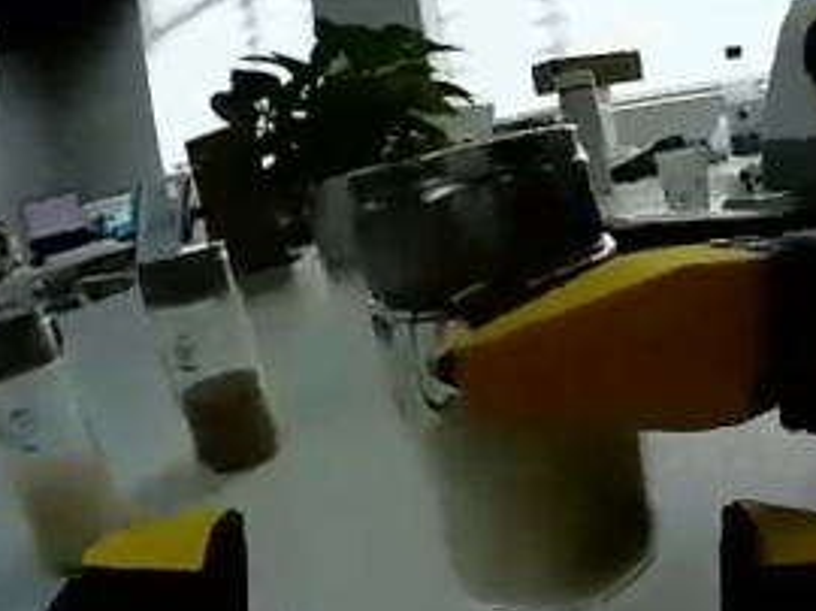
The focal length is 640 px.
**Someone ordered these by distance from the lens, farthest first: the potted plant, then the seasoning bottle at x=188, y=291. Is that wrong or correct?**
correct

**From the camera's view, is it untrue that the potted plant is not to the left of the silver lid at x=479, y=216?**
yes

**If a second camera were placed far out along the first camera's view direction, facing back at it, which object would it see as more distant, the potted plant or the seasoning bottle at x=188, y=291?**
the seasoning bottle

**Trimming the image from the bottom edge upward, which of the potted plant or the silver lid stays visible longer?**
the potted plant

**Mirror the photo across its vertical centre line. From the potted plant, which way is the silver lid now, right or left?**
left

